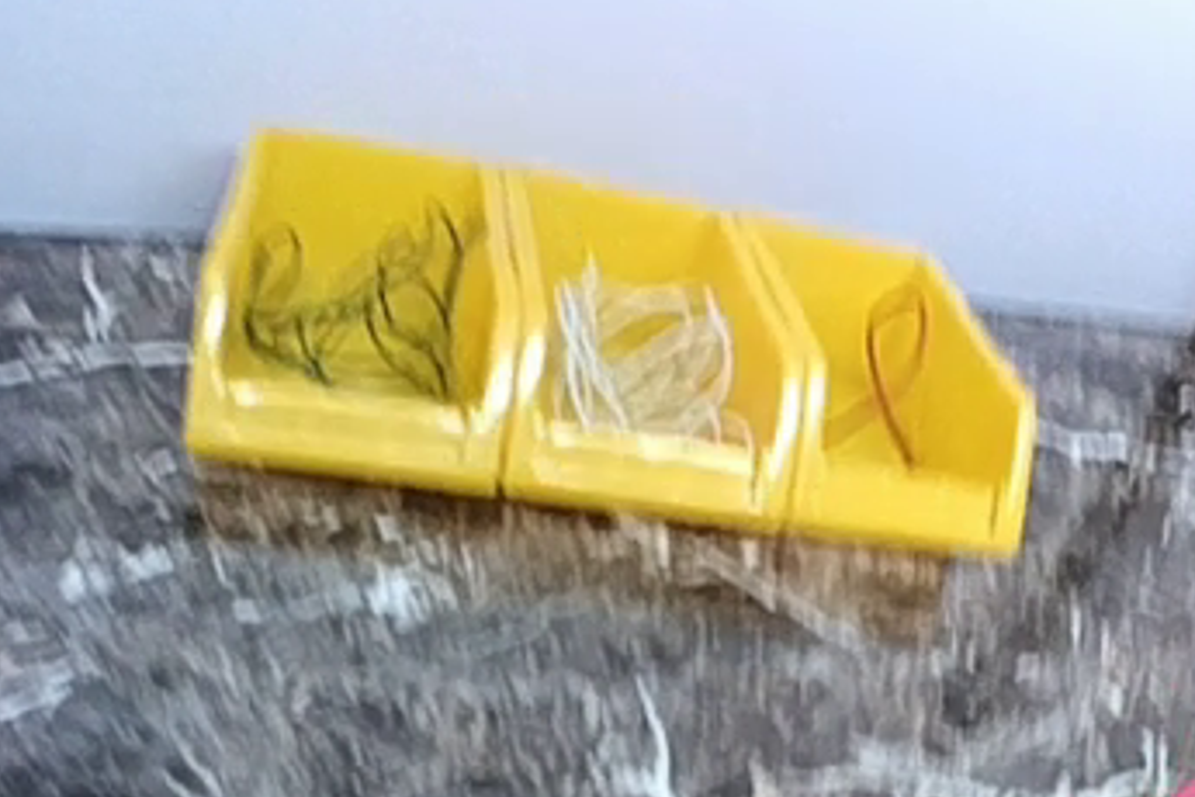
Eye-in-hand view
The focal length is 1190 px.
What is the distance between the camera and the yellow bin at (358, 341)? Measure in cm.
55.2 centimeters

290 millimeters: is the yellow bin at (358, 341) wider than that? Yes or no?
no

